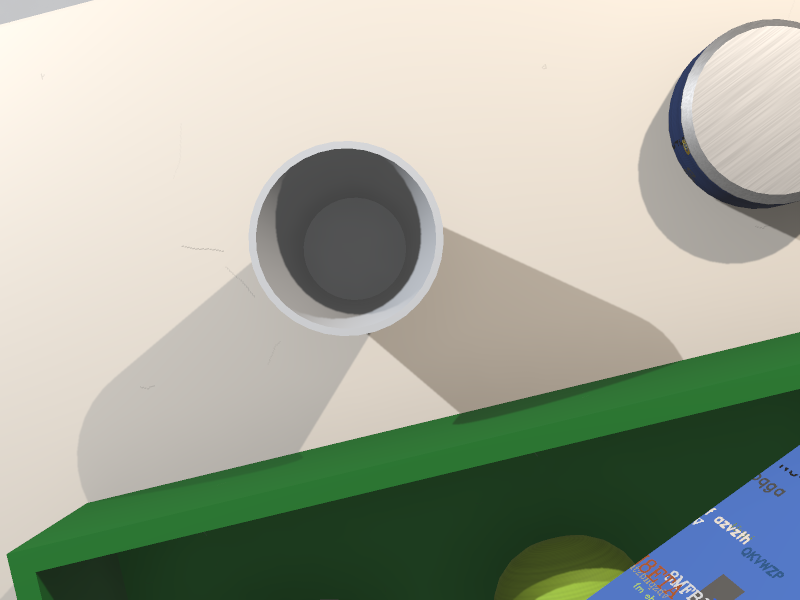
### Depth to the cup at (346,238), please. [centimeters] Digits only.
58.4

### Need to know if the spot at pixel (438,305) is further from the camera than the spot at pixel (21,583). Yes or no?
Yes.

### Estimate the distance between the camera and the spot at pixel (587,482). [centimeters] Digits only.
58.5

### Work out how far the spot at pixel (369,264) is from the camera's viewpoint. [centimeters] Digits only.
58.4

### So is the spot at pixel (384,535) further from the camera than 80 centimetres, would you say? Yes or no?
No.

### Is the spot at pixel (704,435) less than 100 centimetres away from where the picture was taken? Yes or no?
Yes.

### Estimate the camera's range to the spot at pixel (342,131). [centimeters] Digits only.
58.9

